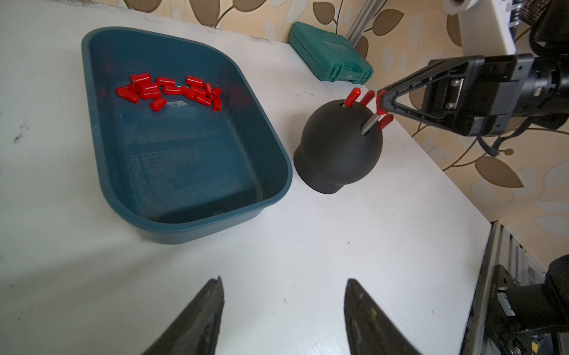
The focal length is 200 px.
* **the blue tray at x=194, y=166 left-right relation to gripper:** left
* **forward reach from fingertips to the blue tray at x=194, y=166 (centimetres):** 16.1
